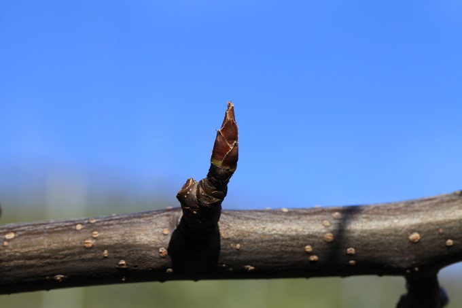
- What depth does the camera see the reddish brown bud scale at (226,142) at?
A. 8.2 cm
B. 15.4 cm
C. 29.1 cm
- B
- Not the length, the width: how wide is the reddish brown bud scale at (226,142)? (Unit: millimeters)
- 4 mm
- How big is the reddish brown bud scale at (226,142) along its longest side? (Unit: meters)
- 0.011 m
